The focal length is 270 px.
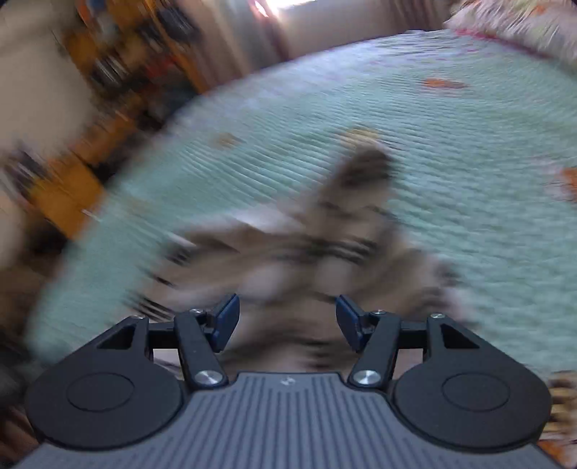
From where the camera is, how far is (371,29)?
1.62 meters

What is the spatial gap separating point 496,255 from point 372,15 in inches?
88.95

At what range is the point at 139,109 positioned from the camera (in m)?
1.79

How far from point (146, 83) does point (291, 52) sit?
4.095 ft

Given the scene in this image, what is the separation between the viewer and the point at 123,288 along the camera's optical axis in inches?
17.13

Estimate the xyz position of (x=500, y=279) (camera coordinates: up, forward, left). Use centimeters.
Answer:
(-4.5, 21.0, -21.5)

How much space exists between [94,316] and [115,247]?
8.34 inches

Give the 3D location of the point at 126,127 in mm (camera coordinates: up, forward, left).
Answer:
(801, 1604, 1217)

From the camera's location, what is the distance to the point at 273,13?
5.261ft

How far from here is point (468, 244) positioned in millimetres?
255

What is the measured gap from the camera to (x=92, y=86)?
1.71 metres

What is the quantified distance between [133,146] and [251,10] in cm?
150.4

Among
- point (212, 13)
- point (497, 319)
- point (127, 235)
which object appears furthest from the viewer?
point (212, 13)

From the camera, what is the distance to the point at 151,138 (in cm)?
201.0

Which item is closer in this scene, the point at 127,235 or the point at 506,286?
the point at 506,286

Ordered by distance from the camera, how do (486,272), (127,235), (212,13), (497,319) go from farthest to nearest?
(212,13)
(127,235)
(486,272)
(497,319)

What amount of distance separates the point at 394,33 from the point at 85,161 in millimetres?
2458

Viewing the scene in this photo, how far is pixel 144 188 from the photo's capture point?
785mm

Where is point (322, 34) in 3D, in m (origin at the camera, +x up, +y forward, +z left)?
(1.636, 1.720, -0.259)

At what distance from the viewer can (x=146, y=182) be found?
0.82 meters

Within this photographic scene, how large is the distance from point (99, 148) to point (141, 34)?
1096 mm

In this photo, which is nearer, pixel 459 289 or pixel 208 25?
pixel 459 289

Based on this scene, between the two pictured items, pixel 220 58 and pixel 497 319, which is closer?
pixel 497 319
